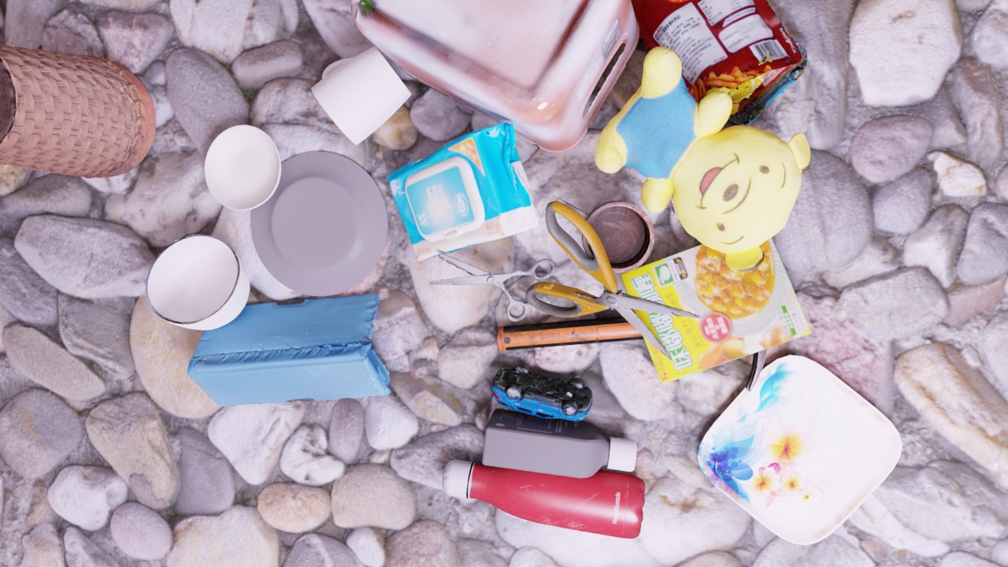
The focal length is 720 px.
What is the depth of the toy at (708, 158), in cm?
74.1
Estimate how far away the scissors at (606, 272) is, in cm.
76.2
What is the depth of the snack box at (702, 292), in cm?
79.9
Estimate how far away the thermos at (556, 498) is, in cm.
86.2
